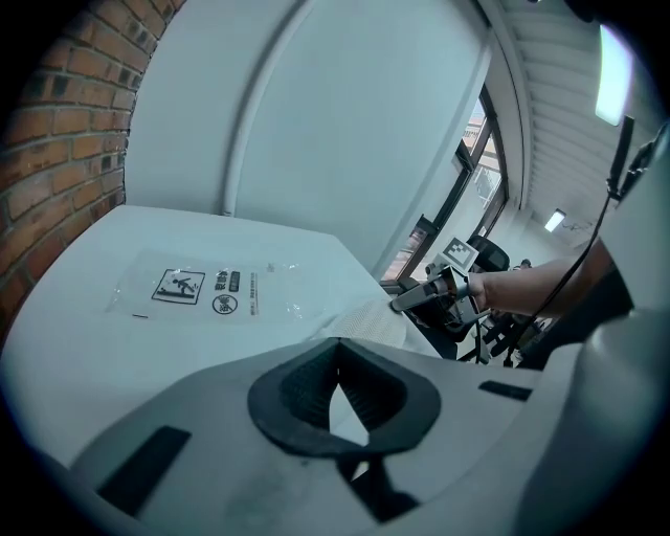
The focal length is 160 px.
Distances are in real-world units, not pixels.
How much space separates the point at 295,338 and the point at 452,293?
0.931 ft

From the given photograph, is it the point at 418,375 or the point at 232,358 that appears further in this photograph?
the point at 232,358

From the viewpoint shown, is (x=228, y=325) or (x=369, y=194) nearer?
(x=228, y=325)

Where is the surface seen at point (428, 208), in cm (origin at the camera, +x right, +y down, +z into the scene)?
(98.7, -60.8, 151.4)

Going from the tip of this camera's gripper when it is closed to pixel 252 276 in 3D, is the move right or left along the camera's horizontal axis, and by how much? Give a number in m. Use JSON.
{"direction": "left", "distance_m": 0.175}

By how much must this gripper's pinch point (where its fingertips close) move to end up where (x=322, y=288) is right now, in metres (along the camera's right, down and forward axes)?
(-0.040, 0.000, 0.246)

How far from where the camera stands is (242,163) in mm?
416

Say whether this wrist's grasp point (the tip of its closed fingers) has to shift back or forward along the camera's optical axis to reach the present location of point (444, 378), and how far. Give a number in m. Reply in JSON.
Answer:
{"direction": "back", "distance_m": 0.063}

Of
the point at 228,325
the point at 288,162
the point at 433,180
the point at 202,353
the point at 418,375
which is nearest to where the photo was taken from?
the point at 418,375

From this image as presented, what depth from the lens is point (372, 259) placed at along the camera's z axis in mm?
1018

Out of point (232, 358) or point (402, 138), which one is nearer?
point (232, 358)

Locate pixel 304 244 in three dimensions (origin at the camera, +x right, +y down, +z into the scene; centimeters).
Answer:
(-10.7, -6.8, 50.7)

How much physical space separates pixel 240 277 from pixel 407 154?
0.875 meters

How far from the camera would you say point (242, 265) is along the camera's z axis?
303 mm

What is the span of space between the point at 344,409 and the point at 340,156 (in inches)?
28.65

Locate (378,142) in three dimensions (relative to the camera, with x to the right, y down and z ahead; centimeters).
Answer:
(17.8, -52.6, 56.9)

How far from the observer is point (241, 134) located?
35.2cm

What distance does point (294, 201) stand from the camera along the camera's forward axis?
589 mm

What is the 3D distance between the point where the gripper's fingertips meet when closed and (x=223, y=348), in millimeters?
170

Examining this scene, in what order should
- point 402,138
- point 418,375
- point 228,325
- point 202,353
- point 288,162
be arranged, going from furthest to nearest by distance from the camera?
point 402,138
point 288,162
point 228,325
point 202,353
point 418,375

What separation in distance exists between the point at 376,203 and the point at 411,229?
34.5 cm

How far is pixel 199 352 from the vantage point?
14.2 centimetres

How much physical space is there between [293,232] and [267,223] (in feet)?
0.334

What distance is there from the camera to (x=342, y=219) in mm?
739

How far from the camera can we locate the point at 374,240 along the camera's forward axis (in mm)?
921

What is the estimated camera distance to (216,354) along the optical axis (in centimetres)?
15.2

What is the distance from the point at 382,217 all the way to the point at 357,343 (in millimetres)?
840
